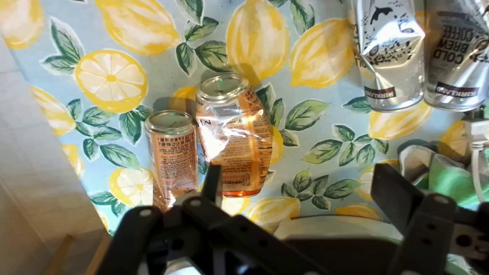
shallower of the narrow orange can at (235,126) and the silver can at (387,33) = silver can
